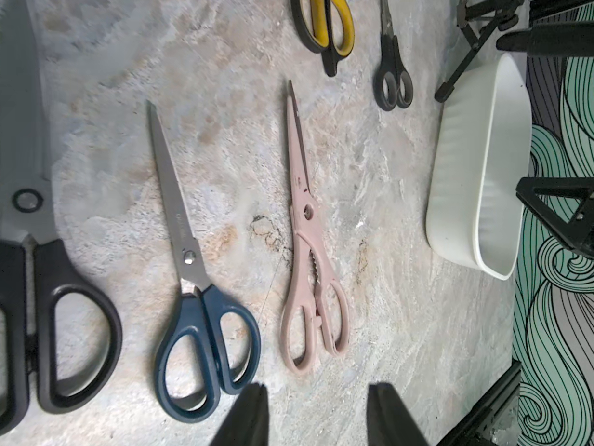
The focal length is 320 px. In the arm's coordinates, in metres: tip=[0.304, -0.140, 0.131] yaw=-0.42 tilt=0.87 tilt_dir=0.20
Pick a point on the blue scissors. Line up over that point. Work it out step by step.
Blue scissors: pixel (206, 303)
Where the gripper would land: (166, 309)
Gap right in the image ≈ 0.020 m
Gap up in the image ≈ 0.001 m
Image right, in the arm's axes = (cos(yaw), sin(yaw)) = (cos(-0.42), sin(-0.42)) = (0.913, -0.408)
Image up, in the arm's axes = (-sin(yaw), cos(yaw)) = (0.408, 0.913)
Move = gap right × image right + gap up × image up = 0.020 × (0.913, -0.408) + 0.001 × (0.408, 0.913) = (0.019, -0.007) m
New position = tip + move = (0.304, -0.140) + (0.019, -0.007) = (0.323, -0.147) m
Length of the move = √(0.019² + (-0.007)²) = 0.02025 m
Lined up before moving (within 0.02 m)? 0.02025 ≥ 0.02, so no
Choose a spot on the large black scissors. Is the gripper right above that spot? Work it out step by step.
Large black scissors: pixel (23, 189)
Where the gripper would land: (166, 309)
Gap right in the image ≈ -0.060 m
Gap up in the image ≈ 0.061 m
Image right, in the arm's axes = (cos(yaw), sin(yaw)) = (cos(-0.42), sin(-0.42)) = (0.913, -0.408)
Image up, in the arm's axes = (-sin(yaw), cos(yaw)) = (0.408, 0.913)
Move = gap right × image right + gap up × image up = -0.060 × (0.913, -0.408) + 0.061 × (0.408, 0.913) = (-0.030, 0.080) m
New position = tip + move = (0.304, -0.140) + (-0.030, 0.080) = (0.274, -0.060) m
Length of the move = √((-0.030)² + 0.080²) = 0.085 m
Lined up (within 0.02 m)? 0.085 ≥ 0.02, so no
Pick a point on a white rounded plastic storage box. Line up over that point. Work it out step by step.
White rounded plastic storage box: pixel (483, 144)
Where the gripper would land: (166, 309)
Gap right in the image ≈ 0.304 m
Gap up in the image ≈ 0.119 m
Image right, in the arm's axes = (cos(yaw), sin(yaw)) = (cos(-0.42), sin(-0.42)) = (0.913, -0.408)
Image up, in the arm's axes = (-sin(yaw), cos(yaw)) = (0.408, 0.913)
Move = gap right × image right + gap up × image up = 0.304 × (0.913, -0.408) + 0.119 × (0.408, 0.913) = (0.326, -0.015) m
New position = tip + move = (0.304, -0.140) + (0.326, -0.015) = (0.630, -0.155) m
Length of the move = √(0.326² + (-0.015)²) = 0.326 m
Lined up before moving (within 0.02 m)? 0.326 ≥ 0.02, so no
